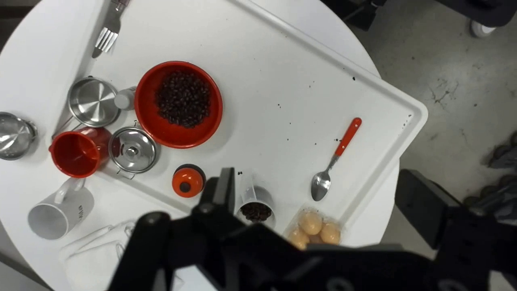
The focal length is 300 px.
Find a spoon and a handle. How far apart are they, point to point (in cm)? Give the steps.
Spoon: at (320, 183), depth ≈ 63.3 cm
Handle: at (356, 122), depth ≈ 59.6 cm
Gap across the image ≈ 14.2 cm
Depth gap = 63.3 − 59.6 = 3.7 cm
Total distance = √(gap across the image² + depth gap²) = √(14.2² + 3.7²) = 14.7 cm
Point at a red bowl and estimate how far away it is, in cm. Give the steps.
Location: (176, 136)
Edge pixels: (146, 72), (210, 136)
Size in the image = √((210 − 146)² + (136 − 72)²) = 91 px
True size ≈ 16.4 cm
Distance from the camera = focal length × true size ÷ size in the image = 300 × 16.4 ÷ 91 = 54.1 cm
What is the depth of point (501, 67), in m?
1.241
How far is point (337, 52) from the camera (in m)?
0.569
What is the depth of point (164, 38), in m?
0.571
